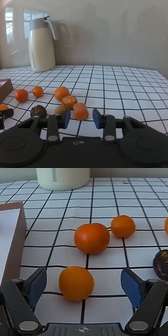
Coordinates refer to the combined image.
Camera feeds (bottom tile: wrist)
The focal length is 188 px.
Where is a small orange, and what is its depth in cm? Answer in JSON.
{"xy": [76, 283], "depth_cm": 16.3}
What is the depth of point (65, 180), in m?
0.416
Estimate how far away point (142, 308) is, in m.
0.073
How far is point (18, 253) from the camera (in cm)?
21.3
